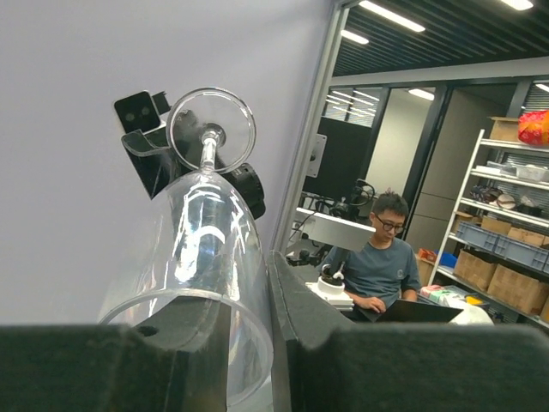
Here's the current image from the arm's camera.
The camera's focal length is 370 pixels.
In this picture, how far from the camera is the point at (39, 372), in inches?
Approximately 1.2 in.
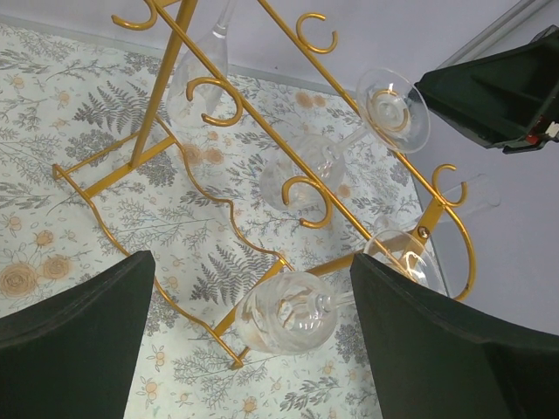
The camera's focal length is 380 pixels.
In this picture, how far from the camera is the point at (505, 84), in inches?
Approximately 10.8 in.
